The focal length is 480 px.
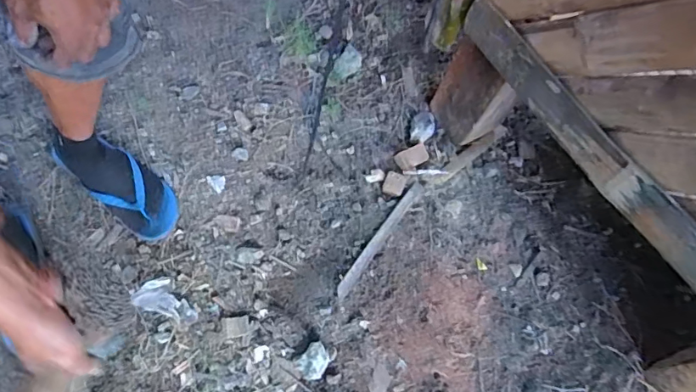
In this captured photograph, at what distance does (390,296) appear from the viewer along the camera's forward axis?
2.881 feet

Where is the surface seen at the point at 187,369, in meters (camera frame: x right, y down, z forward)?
(-0.273, 0.293, 0.773)

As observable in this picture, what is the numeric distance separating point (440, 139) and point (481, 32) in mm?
309

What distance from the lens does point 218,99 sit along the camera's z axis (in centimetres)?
98.1

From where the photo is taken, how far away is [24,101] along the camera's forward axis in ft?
2.93

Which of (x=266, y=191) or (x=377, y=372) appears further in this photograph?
(x=266, y=191)

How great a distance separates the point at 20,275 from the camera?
354 millimetres

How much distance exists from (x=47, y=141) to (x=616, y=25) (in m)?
0.92

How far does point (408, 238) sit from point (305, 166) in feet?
0.81

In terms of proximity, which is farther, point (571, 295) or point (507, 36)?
point (571, 295)

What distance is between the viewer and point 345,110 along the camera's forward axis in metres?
1.03

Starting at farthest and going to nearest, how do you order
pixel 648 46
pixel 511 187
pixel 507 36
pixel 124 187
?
pixel 511 187
pixel 124 187
pixel 507 36
pixel 648 46

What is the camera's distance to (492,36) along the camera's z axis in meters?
0.74

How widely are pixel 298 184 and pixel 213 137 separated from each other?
0.637 ft

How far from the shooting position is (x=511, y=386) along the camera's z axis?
2.801ft

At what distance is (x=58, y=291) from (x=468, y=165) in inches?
31.80

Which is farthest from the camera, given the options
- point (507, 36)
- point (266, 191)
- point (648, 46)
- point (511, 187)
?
point (511, 187)

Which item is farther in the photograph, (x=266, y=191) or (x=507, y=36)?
(x=266, y=191)

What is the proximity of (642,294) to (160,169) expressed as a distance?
3.159 ft

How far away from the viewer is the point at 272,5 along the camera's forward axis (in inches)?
41.22

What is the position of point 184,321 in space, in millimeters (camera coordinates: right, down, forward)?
(-284, 217, 797)

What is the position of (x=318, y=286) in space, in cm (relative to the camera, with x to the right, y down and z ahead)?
(-5.7, 16.6, 87.1)

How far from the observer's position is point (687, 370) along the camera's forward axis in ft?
2.70
